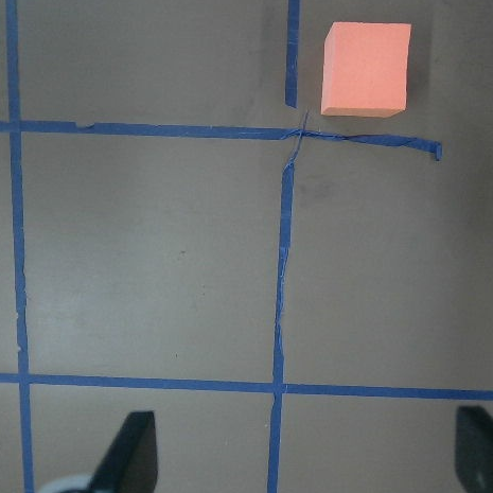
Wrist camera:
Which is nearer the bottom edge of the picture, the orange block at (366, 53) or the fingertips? The fingertips.
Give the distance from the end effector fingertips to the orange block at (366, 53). 29.4 centimetres.
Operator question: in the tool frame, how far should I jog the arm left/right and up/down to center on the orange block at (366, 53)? 6.1 centimetres to the right and 17.7 centimetres up.
